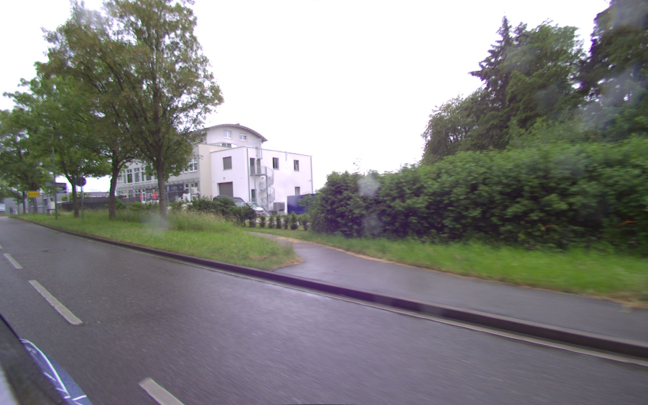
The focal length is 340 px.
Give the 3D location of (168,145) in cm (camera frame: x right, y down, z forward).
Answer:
(-805, -290, 1799)

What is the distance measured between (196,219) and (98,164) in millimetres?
17103

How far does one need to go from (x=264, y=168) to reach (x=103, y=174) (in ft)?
71.4

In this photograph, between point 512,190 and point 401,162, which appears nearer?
point 512,190

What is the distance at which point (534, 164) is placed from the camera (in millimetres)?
8098

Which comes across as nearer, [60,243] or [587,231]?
[587,231]

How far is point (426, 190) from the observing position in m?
9.90

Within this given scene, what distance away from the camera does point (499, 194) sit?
8686 millimetres

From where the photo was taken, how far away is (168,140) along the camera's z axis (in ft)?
54.1

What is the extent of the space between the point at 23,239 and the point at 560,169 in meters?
20.6

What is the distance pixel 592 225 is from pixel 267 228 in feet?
51.8

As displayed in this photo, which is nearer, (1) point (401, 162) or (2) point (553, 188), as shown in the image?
(2) point (553, 188)

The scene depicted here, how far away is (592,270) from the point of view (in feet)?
17.3

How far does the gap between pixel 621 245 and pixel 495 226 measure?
2.60 meters

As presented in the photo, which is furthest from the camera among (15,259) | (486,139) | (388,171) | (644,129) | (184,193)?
(184,193)

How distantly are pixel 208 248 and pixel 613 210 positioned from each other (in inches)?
406

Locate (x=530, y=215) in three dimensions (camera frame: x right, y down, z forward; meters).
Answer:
(5.38, 0.35, 8.58)

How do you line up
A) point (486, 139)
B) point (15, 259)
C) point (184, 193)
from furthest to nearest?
point (184, 193)
point (486, 139)
point (15, 259)

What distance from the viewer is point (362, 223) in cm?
1245

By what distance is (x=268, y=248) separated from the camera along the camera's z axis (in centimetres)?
858

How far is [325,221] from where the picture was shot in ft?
46.3

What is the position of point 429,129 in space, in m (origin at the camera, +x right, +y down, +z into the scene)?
(19.34, -12.26, 59.12)

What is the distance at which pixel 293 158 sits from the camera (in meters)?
54.9
